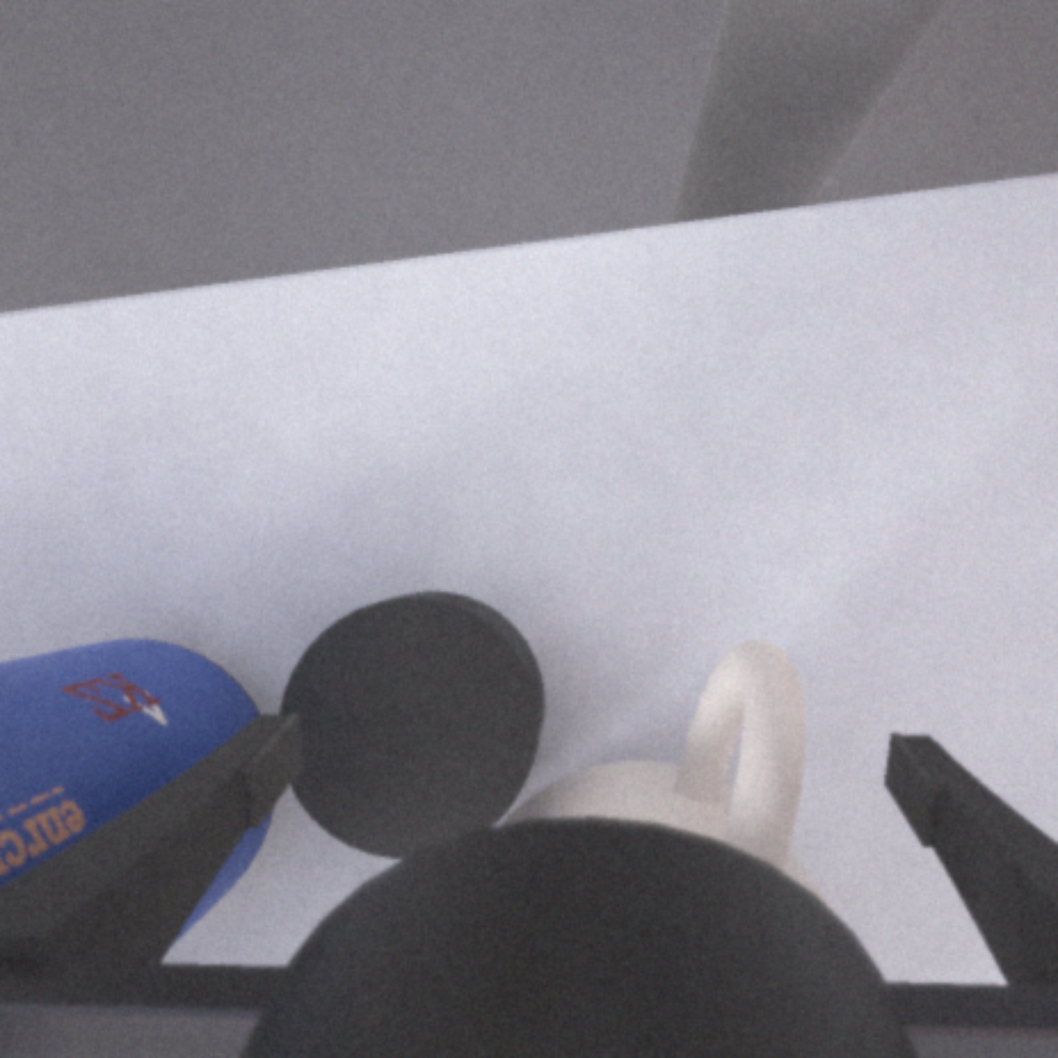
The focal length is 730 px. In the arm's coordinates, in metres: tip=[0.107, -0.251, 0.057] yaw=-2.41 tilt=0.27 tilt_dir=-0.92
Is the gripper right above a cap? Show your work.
Cap: at (414, 723)
Going straight down, the gripper lands at: (594, 700)
Offset right in the picture: about -0.038 m
Offset up in the picture: about 0.000 m
Picture right, in the arm's axes = (cos(yaw), sin(yaw)) = (cos(-2.41), sin(-2.41)) = (-0.744, -0.668)
Picture up, in the arm's axes = (-sin(yaw), cos(yaw)) = (0.668, -0.744)
Move = offset right * picture right + offset up * picture up = -0.038 * (-0.744, -0.668) + 0.000 * (0.668, -0.744) = (0.028, 0.025) m
Goal = tip + move = (0.107, -0.251) + (0.028, 0.025) = (0.135, -0.226) m
Distance to move = sqrt(0.028^2 + 0.025^2) = 0.038 m
Lined up (within 0.02 m)? 0.038 >= 0.02, so no
